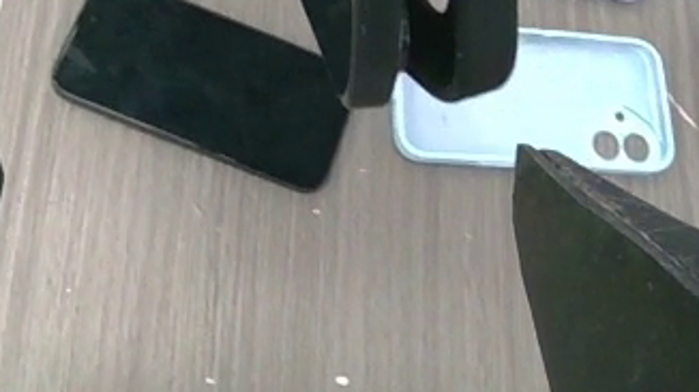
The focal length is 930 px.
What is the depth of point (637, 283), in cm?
9.9
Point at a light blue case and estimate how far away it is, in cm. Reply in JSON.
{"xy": [582, 108], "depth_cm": 50.0}
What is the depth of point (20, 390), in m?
0.416
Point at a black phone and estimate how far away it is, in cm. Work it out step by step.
Location: (166, 65)
Edges: (74, 28), (340, 136)
Span in pixels = √((340 - 74)² + (136 - 28)²) = 287 px
True span ≈ 14.5 cm
Depth = focal length · true span / span in pixels = 930 · 14.5 / 287 = 47.0 cm
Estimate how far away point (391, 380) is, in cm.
44.1
